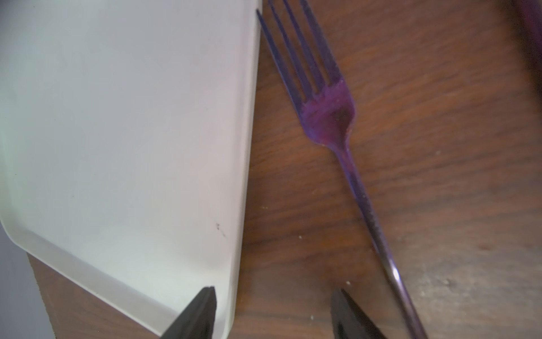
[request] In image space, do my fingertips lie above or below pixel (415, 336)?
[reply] above
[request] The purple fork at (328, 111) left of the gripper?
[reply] no
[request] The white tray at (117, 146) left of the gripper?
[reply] yes
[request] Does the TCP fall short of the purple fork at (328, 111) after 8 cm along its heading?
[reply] no
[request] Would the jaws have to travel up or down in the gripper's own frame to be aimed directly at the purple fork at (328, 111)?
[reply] up
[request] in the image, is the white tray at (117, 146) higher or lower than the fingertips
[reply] higher
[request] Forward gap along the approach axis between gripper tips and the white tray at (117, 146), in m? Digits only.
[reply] 0.083
